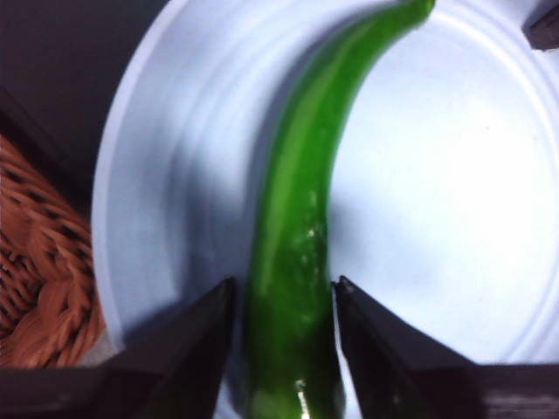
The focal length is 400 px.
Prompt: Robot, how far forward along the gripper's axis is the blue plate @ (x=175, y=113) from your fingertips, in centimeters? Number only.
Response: 0.6

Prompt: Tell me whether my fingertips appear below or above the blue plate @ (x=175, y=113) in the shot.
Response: below

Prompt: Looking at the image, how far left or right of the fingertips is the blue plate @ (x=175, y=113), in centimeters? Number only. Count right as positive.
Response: -3.3

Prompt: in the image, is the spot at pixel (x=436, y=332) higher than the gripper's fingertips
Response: no

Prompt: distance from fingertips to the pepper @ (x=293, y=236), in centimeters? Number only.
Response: 2.8

